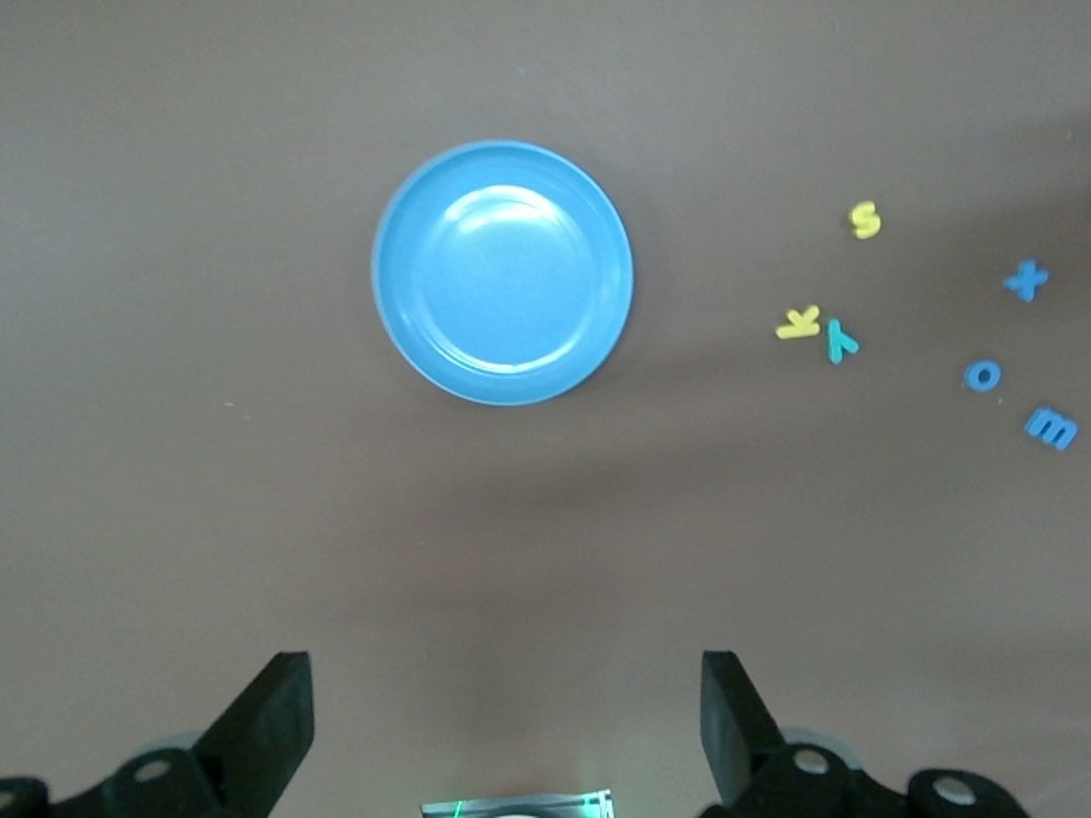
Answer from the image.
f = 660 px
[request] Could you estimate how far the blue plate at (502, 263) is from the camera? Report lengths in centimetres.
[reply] 51.8 centimetres
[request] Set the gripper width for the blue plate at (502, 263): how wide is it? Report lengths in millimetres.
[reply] 197 millimetres
